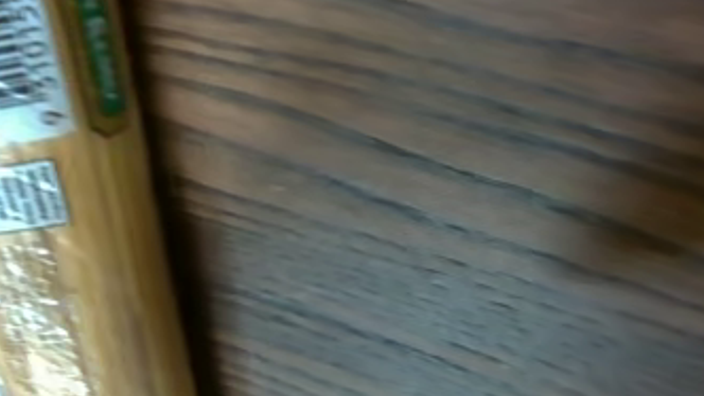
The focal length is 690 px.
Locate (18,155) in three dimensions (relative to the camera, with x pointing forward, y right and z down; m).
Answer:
(0.101, -0.051, -0.007)

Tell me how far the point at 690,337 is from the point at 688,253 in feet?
0.052

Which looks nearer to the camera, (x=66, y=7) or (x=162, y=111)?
(x=66, y=7)

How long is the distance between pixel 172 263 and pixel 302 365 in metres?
0.035

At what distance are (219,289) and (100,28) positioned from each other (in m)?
0.058

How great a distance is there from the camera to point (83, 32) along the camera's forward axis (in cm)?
10.2

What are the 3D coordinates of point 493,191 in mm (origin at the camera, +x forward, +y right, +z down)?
(114, 22, -1)

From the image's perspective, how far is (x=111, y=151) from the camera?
4.33 inches

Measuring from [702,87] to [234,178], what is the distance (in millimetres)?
73

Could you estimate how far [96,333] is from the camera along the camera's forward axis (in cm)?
11.7

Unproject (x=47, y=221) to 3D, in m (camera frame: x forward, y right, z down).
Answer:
(0.106, -0.049, 0.004)

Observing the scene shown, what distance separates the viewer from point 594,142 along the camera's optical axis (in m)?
0.107

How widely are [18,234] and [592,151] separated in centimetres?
9.0

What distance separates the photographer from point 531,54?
0.340 ft

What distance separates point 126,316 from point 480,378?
67mm

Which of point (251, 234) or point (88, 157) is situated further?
point (251, 234)

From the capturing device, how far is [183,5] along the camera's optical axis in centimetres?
11.4

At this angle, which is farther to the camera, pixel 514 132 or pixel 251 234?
pixel 251 234

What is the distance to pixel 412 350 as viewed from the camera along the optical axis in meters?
0.133

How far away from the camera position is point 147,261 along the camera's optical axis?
0.399 feet

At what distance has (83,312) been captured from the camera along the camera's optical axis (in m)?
0.114
